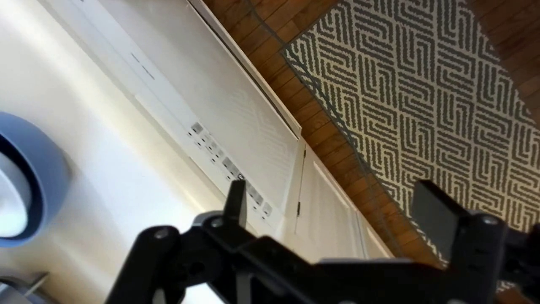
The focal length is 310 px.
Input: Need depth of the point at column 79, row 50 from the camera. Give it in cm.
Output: About 36.2 cm.
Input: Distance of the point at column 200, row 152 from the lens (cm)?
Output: I'd say 51.2 cm.
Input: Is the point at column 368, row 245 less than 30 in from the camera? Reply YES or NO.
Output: NO
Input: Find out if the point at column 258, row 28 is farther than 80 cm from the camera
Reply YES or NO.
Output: YES
